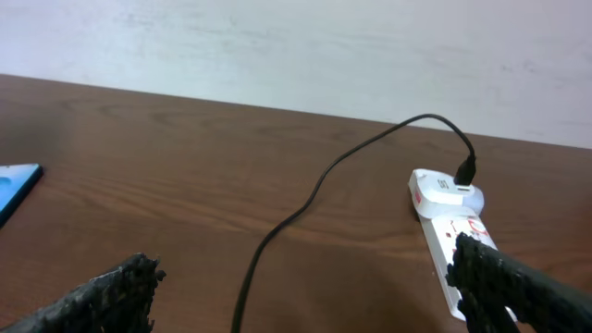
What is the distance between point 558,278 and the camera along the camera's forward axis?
0.304m

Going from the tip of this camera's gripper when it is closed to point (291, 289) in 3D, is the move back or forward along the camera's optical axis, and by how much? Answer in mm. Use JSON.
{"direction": "forward", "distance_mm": 180}

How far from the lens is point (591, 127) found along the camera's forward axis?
21.94 inches

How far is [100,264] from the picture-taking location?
0.284 m

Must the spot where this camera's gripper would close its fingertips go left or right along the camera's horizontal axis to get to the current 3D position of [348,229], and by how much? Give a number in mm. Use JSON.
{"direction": "right", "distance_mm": 63}

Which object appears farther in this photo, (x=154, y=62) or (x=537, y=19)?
(x=154, y=62)

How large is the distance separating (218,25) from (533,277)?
0.597 metres

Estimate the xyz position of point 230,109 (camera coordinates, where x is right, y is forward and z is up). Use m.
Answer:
(-0.125, 0.602, 0.111)

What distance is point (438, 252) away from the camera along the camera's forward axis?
0.997ft

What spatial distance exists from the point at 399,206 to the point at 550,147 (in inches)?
15.68

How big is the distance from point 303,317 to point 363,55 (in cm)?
45.7

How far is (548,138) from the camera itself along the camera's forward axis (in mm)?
578

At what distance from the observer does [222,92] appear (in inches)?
24.47

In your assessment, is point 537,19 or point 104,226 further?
point 537,19

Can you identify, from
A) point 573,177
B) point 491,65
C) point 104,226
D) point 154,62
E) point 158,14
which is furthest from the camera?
point 154,62

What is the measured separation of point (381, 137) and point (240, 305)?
1.284 feet

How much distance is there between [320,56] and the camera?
559mm

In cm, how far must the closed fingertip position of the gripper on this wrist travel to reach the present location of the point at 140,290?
4.5

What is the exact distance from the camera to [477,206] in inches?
12.48

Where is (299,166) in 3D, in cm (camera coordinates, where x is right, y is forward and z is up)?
(0.9, 44.7, -0.3)

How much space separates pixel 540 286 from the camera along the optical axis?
66 mm

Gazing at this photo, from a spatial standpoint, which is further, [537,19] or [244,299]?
[537,19]

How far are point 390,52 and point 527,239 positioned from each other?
360 mm

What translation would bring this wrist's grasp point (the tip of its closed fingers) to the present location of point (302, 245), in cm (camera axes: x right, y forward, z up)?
(1.1, 22.6, -5.1)

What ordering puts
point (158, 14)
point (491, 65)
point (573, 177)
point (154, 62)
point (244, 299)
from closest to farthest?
1. point (244, 299)
2. point (573, 177)
3. point (491, 65)
4. point (158, 14)
5. point (154, 62)

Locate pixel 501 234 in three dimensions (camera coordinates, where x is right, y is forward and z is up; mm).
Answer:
(247, 353, -82)

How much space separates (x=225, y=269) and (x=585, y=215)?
466 mm
